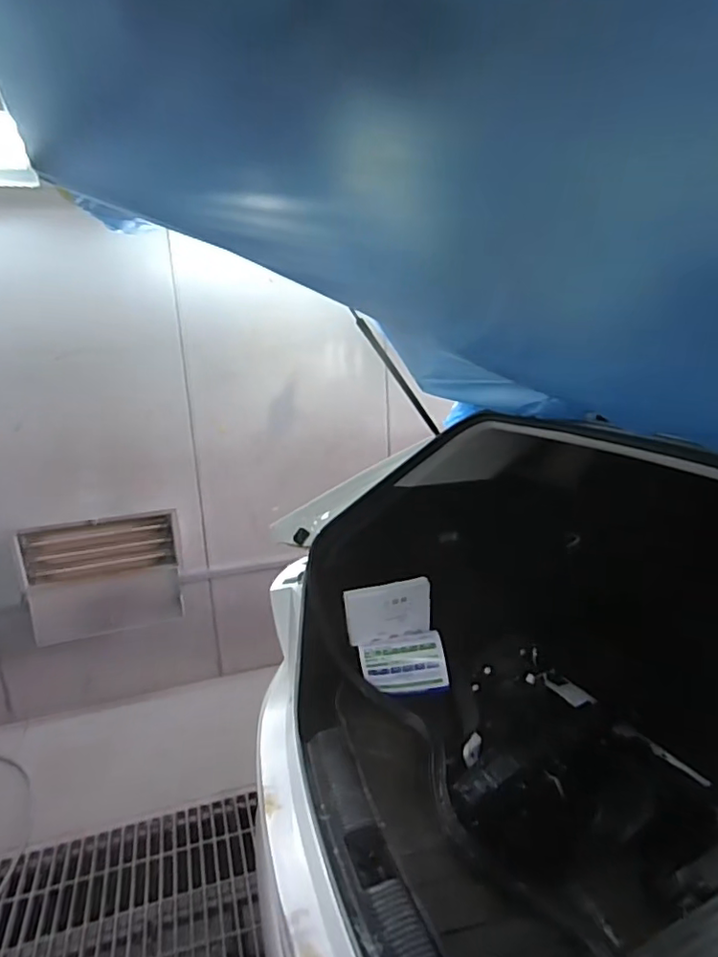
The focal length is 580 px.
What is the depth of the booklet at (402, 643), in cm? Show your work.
Endpoints: (385, 584), (405, 694)
True span ≈ 29.3 cm
Apparent span = √((405 − 385)² + (694 − 584)²) = 112 px
Distance from the camera = focal length × true span ÷ apparent span = 580 × 29.3 ÷ 112 = 151.7 cm
